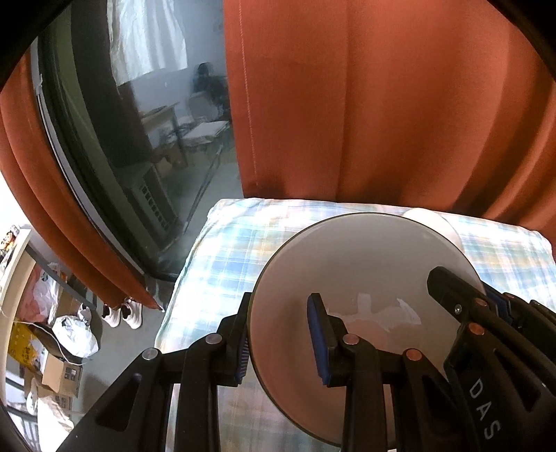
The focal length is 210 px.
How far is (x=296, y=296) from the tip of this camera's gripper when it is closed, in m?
0.023

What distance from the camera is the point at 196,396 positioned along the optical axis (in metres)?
0.044

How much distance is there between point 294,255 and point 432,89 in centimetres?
34.2

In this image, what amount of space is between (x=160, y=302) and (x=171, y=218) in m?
0.579

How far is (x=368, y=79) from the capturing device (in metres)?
0.217

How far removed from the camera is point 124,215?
0.856 m

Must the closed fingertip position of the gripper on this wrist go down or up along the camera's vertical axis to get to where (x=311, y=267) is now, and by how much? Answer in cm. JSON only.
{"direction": "up", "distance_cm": 2.1}

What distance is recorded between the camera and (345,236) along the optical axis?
119 mm

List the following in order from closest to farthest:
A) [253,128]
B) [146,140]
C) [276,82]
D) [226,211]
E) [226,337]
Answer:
[226,337] → [276,82] → [253,128] → [226,211] → [146,140]

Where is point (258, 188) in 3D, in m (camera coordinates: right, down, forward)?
(-0.046, -0.114, 0.440)

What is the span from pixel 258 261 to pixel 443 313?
0.895ft

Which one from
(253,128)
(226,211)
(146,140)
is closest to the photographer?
(253,128)

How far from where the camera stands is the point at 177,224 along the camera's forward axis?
53.09 inches

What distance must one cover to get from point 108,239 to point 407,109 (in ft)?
3.704

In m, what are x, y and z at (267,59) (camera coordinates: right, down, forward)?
(-0.019, -0.265, 0.225)

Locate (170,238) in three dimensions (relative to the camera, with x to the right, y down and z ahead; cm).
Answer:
(-73.9, -3.1, 130.8)

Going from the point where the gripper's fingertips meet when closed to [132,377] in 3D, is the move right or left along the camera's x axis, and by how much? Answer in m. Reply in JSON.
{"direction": "left", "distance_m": 0.047}

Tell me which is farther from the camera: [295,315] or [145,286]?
[145,286]

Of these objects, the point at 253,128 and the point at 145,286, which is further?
the point at 145,286

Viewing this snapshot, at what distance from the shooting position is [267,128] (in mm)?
328

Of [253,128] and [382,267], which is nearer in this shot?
[382,267]

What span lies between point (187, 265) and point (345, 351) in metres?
0.322

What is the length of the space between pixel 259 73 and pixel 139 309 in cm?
123.5

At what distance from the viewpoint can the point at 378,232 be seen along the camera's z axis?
0.380 ft

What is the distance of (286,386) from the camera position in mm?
76

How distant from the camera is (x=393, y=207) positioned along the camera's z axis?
1.279 ft

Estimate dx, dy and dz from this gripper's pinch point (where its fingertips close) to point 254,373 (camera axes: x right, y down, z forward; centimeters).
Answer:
(-3.2, 12.5, 9.5)
